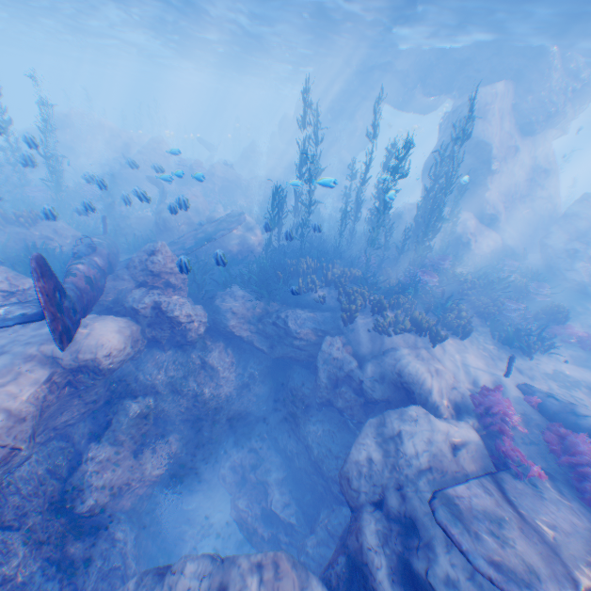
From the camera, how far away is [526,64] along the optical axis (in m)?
18.2

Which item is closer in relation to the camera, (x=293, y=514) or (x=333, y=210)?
(x=293, y=514)

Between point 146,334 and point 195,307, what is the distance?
2023 millimetres

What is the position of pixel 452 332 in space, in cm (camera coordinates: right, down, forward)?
(613, 146, 1183)

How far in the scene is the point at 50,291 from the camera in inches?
228

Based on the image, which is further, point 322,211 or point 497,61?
point 322,211

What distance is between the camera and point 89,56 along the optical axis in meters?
45.7

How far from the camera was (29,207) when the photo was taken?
1623cm

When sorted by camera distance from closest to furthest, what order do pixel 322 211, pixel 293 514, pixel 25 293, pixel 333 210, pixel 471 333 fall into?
pixel 25 293 → pixel 293 514 → pixel 471 333 → pixel 322 211 → pixel 333 210

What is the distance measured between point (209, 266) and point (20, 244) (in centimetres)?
823

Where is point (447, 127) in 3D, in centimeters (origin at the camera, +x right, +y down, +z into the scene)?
(1022, -1131, 2023)

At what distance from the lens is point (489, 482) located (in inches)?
247

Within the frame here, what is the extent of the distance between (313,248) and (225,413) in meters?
9.05

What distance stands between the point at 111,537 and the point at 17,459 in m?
4.12

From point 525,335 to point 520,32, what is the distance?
54.3 ft

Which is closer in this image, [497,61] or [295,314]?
[295,314]

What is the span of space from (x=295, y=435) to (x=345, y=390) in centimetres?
341

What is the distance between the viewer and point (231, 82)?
5055 centimetres

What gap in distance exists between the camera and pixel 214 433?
1205 centimetres

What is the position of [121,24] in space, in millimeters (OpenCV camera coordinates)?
(-15131, -23556, 26016)

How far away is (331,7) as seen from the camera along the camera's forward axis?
16673mm

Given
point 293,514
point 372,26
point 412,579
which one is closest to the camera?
point 412,579

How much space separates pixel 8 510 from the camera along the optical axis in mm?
6667
